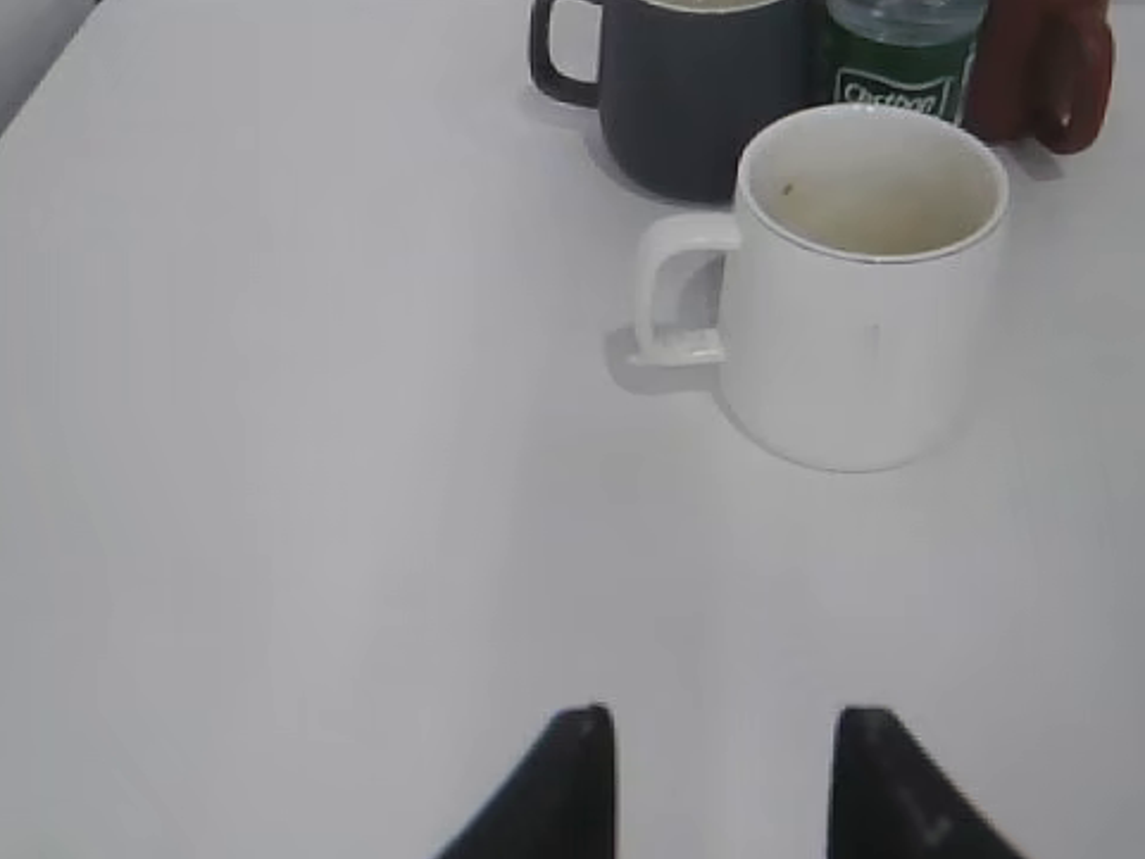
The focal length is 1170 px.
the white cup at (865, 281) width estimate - 105 mm
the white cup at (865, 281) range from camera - 330 mm
